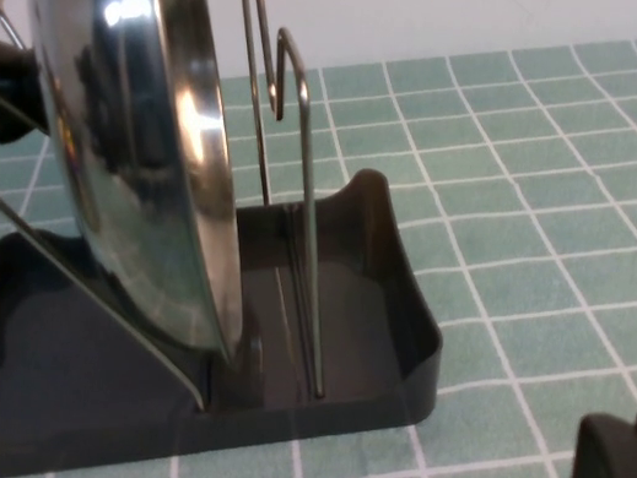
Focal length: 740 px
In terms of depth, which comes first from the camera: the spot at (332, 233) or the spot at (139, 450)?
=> The spot at (139, 450).
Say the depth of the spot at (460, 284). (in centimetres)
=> About 41.1 cm.
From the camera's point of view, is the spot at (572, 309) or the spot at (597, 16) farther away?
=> The spot at (597, 16).
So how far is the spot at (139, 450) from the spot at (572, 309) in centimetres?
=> About 23.2 cm.
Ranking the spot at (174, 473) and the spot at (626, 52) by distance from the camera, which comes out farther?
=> The spot at (626, 52).
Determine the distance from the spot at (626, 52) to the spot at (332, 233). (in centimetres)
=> About 36.8 cm.
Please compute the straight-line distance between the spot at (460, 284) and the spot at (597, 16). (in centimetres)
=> About 35.3 cm.
